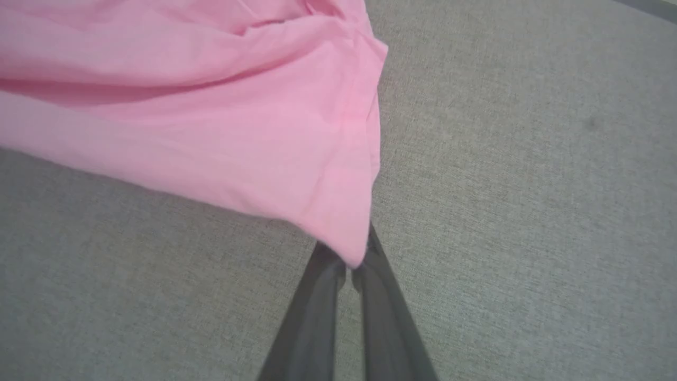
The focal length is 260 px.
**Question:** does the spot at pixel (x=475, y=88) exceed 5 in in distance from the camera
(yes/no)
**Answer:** yes

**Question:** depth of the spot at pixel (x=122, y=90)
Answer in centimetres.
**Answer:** about 14.1 cm

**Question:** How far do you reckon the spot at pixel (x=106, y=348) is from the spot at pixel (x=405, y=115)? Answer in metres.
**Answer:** about 0.209 m

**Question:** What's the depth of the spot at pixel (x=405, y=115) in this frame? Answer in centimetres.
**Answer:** about 16.3 cm

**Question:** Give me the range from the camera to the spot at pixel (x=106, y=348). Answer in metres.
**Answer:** about 0.127 m

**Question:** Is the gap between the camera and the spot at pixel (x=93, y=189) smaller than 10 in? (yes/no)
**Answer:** yes

